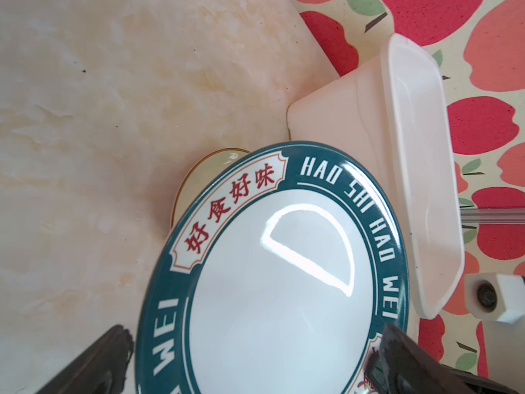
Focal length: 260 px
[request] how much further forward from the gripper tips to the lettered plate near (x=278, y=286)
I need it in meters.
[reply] 0.048 m.
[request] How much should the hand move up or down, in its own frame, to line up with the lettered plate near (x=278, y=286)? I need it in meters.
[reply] 0.026 m down.
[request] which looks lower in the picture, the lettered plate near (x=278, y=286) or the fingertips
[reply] The fingertips.
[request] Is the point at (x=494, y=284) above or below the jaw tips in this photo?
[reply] Above.
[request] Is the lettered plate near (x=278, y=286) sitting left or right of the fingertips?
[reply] Right.
